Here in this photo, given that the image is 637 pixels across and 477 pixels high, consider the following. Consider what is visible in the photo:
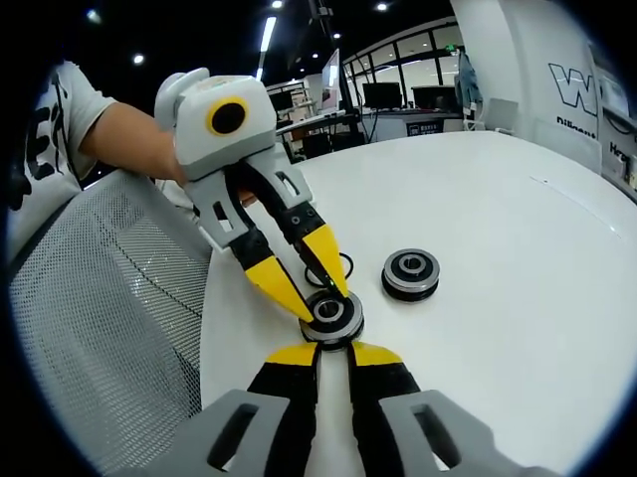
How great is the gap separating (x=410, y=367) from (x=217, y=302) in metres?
0.175

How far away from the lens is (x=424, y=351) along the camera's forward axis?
0.349 ft

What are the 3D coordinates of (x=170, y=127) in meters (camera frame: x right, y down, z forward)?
(-0.113, -0.084, 0.102)

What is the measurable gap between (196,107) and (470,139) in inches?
30.08

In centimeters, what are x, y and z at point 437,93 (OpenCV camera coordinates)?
(157.7, -216.6, 215.2)

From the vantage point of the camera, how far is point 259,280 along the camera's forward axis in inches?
4.58

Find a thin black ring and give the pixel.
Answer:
(344,266)

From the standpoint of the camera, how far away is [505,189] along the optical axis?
0.235m

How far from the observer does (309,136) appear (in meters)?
3.244

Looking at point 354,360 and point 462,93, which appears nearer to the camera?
point 354,360

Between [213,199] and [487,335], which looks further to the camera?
[213,199]

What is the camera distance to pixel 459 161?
0.358m

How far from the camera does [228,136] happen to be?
115 mm

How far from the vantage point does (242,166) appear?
147 millimetres

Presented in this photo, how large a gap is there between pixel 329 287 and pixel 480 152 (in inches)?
21.31

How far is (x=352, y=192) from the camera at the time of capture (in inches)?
12.39

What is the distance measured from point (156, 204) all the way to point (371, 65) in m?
5.185
